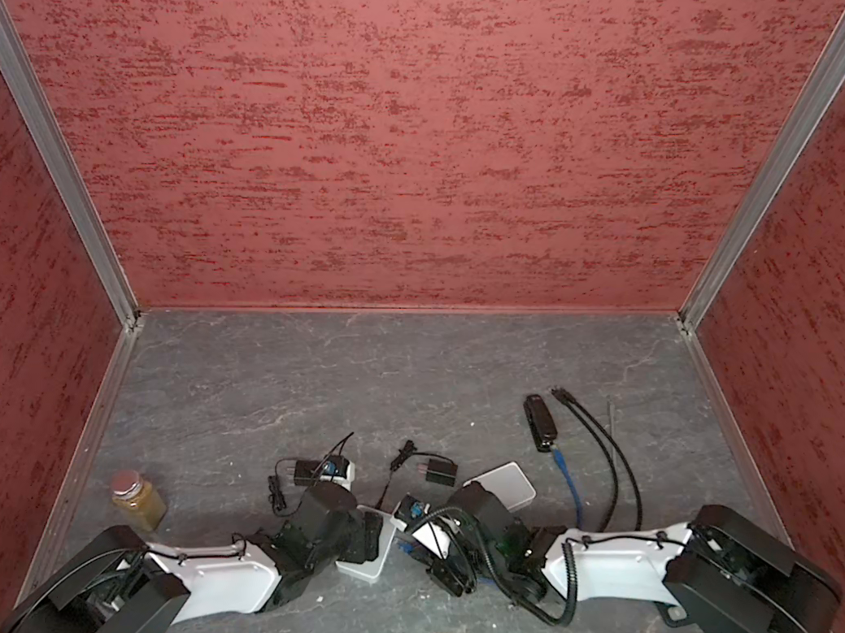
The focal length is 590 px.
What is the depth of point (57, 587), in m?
0.443
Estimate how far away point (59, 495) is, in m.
1.020
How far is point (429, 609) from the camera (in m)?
0.858
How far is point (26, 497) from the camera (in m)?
0.931
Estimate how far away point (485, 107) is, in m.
0.928
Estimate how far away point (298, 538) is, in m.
0.710
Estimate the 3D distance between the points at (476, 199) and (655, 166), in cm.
30.7
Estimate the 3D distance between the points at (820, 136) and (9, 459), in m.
1.346
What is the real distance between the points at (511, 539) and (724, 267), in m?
0.798
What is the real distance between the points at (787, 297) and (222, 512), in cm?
100.7
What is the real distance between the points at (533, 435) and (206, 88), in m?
0.781
